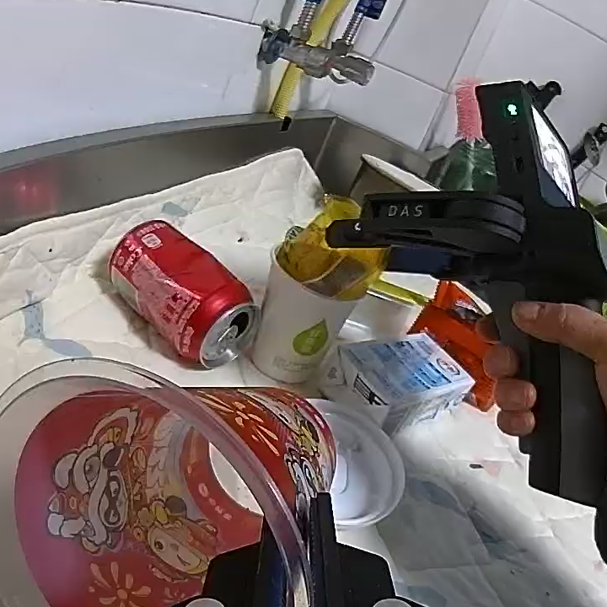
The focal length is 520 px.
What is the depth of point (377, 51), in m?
0.670
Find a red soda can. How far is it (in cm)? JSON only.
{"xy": [175, 282], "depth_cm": 33.3}
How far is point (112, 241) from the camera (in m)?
0.396
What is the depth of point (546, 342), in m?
0.230
